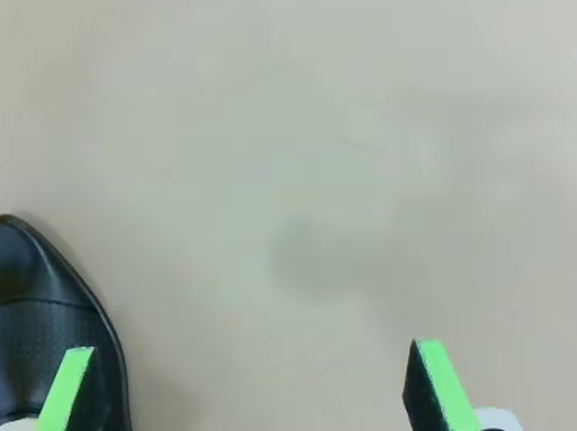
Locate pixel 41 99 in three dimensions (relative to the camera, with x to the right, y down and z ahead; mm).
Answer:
(-181, -85, 384)

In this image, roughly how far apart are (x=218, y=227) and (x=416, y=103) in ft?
0.498

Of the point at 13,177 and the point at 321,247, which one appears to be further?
the point at 13,177

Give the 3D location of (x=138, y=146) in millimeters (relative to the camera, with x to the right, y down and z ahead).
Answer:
(-102, -47, 376)

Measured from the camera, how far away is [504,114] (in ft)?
1.142

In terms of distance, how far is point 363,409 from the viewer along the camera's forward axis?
361 millimetres

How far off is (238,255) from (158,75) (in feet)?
0.440

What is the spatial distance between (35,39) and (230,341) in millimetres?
265

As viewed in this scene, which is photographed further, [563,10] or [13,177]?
[13,177]

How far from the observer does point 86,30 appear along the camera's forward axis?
37.9 centimetres

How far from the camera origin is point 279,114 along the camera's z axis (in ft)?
1.197

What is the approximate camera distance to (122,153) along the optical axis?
37.7cm

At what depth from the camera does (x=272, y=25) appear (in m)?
0.364

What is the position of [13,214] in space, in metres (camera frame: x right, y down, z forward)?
(-0.203, 0.001, 0.387)

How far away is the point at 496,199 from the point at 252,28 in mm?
196

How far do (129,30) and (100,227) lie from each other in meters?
0.141

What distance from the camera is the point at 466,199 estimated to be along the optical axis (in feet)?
1.154

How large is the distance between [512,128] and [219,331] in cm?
23.4

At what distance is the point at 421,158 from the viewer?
1.164ft

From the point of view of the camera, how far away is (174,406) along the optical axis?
14.76 inches

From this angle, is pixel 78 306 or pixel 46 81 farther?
pixel 46 81
